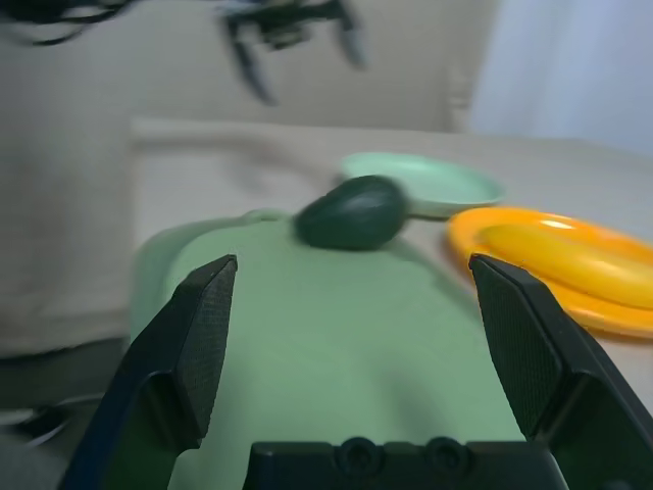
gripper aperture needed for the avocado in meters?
0.055
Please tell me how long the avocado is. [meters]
0.079
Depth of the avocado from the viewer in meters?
0.292
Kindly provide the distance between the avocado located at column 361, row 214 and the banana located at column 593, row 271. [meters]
0.170
